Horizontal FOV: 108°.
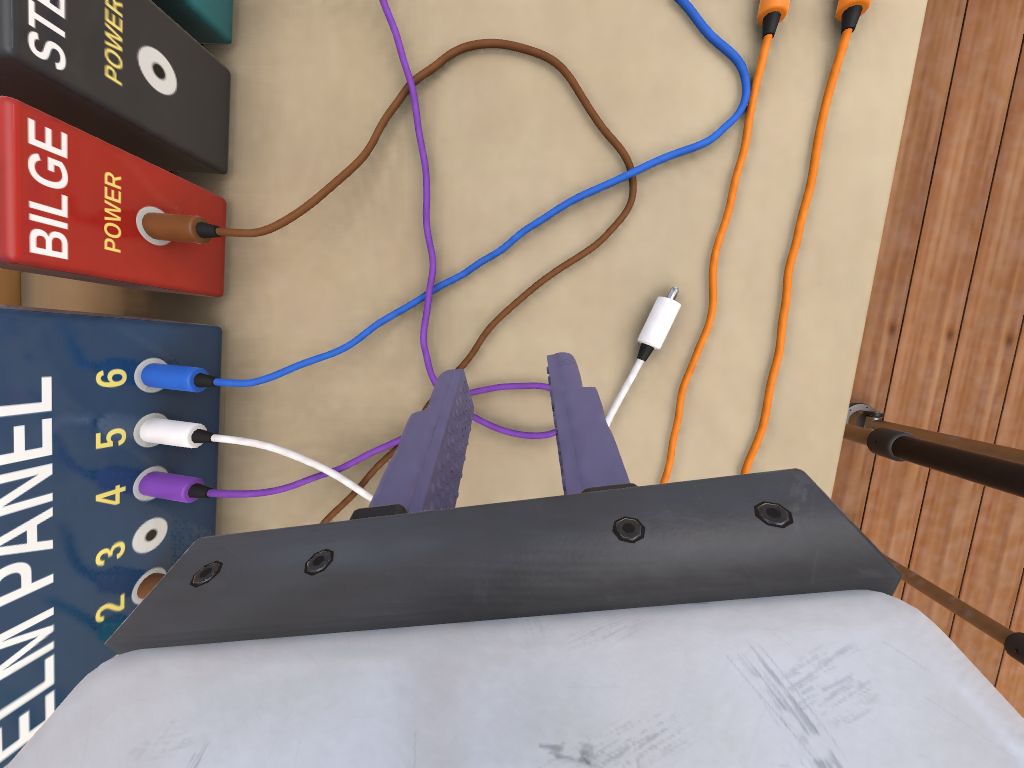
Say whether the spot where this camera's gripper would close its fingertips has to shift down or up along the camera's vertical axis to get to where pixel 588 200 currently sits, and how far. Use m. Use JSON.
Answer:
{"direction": "up", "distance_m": 0.118}

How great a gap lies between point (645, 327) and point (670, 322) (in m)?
0.015

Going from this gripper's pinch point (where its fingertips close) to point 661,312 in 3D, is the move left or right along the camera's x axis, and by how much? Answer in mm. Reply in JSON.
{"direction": "right", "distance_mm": 93}

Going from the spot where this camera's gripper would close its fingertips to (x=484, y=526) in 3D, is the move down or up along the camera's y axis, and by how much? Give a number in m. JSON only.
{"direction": "down", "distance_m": 0.024}

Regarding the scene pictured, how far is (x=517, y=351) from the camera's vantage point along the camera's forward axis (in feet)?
0.833

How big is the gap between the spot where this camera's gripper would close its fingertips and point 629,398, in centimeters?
12.5

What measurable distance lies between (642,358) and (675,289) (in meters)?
0.046

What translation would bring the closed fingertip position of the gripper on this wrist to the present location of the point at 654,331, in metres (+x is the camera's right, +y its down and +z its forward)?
(0.089, -0.032, 0.077)

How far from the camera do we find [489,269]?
251mm

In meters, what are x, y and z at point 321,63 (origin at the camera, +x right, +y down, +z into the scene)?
(-0.128, -0.215, 0.251)

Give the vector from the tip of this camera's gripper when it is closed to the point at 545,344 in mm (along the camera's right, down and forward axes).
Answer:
(24, -26, 99)

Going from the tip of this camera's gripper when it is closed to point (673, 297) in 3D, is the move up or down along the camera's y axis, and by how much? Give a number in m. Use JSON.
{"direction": "up", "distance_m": 0.053}

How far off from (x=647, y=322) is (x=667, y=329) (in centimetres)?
1.3

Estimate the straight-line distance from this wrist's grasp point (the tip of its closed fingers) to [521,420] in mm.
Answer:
108

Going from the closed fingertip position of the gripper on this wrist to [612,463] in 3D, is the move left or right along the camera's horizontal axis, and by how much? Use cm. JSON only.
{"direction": "right", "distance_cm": 2.5}

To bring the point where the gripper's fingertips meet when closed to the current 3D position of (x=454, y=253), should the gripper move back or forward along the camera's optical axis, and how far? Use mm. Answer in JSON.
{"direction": "forward", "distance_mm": 100}

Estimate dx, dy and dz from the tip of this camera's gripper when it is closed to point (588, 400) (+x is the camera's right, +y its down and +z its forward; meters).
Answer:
(0.024, 0.005, -0.041)

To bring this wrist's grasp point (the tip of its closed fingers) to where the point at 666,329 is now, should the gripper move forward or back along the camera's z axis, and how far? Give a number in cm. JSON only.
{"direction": "forward", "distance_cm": 7.8}

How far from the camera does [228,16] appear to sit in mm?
248

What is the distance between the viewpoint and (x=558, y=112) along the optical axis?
9.40 inches
